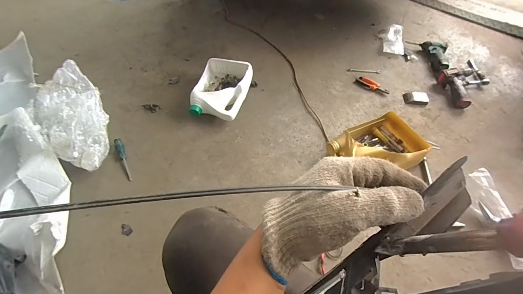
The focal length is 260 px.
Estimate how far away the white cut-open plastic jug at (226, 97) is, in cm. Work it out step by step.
Opposite edges: (234, 60), (223, 120)
Actual span parallel to the image plane ≈ 26.4 cm
Span in the image = sqrt((234 - 223)^2 + (120 - 60)^2) = 61 px
Depth = focal length * actual span / span in the image = 260 * 26.4 / 61 = 112.5 cm
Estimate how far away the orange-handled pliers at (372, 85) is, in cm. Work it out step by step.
Opposite edges: (357, 77), (388, 94)
Actual span parallel to the image plane ≈ 16.1 cm
Span in the image = sqrt((388 - 357)^2 + (94 - 77)^2) = 35 px
Depth = focal length * actual span / span in the image = 260 * 16.1 / 35 = 119.6 cm
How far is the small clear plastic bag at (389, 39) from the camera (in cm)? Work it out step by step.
Opposite edges: (392, 24), (392, 54)
Actual span parallel to the image plane ≈ 16.1 cm
Span in the image = 54 - 24 = 30 px
Depth = focal length * actual span / span in the image = 260 * 16.1 / 30 = 139.5 cm
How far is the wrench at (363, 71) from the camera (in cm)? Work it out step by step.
Opposite edges: (346, 69), (381, 72)
Actual span parallel to the image plane ≈ 16.7 cm
Span in the image = sqrt((381 - 346)^2 + (72 - 69)^2) = 35 px
Depth = focal length * actual span / span in the image = 260 * 16.7 / 35 = 124.1 cm
